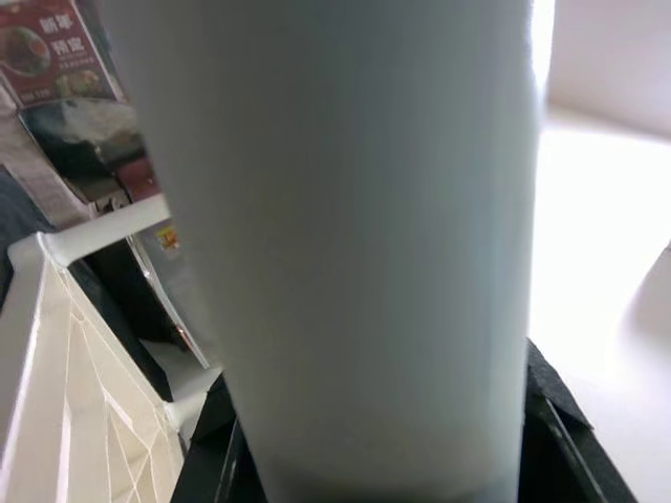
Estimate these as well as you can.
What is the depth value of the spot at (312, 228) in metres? 0.047 meters
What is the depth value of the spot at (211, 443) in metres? 0.065 meters
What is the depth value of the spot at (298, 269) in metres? 0.049 meters
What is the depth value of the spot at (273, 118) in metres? 0.044 meters
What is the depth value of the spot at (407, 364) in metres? 0.052 meters
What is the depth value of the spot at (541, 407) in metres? 0.063 meters
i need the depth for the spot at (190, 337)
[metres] 0.852 meters
